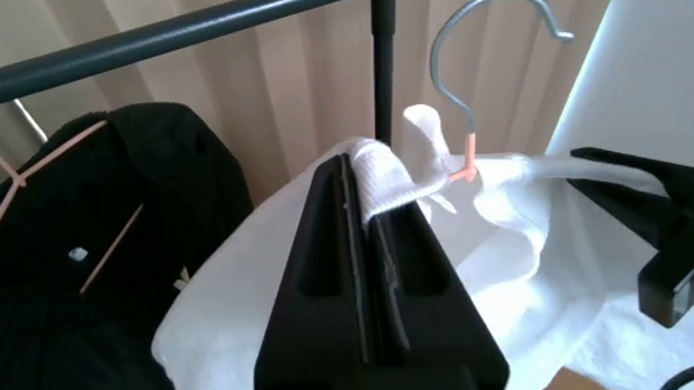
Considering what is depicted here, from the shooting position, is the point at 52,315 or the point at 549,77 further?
the point at 549,77

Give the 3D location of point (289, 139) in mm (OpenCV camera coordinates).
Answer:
(-124, -119, 893)

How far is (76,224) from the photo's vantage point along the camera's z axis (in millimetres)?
401

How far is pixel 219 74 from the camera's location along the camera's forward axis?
71.9 centimetres

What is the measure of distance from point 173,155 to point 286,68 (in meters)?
0.363

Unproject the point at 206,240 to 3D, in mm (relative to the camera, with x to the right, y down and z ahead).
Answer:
(-177, 56, 524)

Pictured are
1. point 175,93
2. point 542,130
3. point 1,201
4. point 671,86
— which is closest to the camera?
point 1,201

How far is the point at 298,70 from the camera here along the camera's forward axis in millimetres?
777

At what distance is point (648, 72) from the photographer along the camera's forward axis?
0.941 m

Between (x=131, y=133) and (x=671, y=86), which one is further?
(x=671, y=86)

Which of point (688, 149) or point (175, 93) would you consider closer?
point (175, 93)

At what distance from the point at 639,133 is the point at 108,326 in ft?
3.756

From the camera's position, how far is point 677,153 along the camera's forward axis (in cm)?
96.3

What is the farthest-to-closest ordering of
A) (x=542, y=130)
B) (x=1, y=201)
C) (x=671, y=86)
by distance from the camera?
(x=542, y=130) → (x=671, y=86) → (x=1, y=201)

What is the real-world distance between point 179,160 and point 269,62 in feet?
1.106

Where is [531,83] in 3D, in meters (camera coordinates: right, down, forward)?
(0.459, -0.282, 1.074)

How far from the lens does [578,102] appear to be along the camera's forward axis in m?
1.145

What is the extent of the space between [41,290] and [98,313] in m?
0.056

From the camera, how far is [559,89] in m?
1.139

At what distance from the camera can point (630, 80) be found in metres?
0.987

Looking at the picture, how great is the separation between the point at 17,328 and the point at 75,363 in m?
0.063

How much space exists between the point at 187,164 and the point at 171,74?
274mm

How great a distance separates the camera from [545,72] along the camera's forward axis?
1.063 metres
